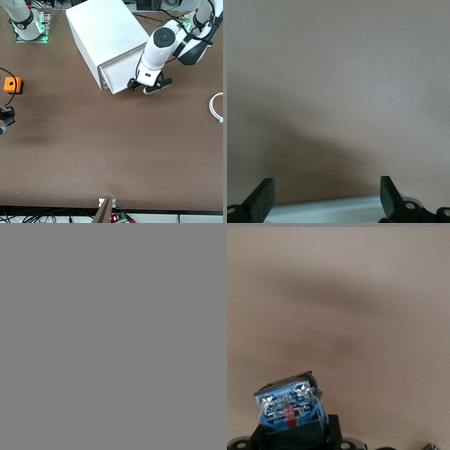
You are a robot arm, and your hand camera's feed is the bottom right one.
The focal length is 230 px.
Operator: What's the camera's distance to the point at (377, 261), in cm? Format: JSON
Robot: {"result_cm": 34.8}
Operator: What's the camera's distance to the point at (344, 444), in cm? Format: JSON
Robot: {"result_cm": 11.6}
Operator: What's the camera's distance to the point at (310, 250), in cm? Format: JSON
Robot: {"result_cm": 34.1}
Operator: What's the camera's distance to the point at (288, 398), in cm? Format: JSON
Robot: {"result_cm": 13.6}
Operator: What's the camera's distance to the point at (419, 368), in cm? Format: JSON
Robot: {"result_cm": 40.2}
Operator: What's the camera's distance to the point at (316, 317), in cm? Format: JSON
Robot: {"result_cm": 37.3}
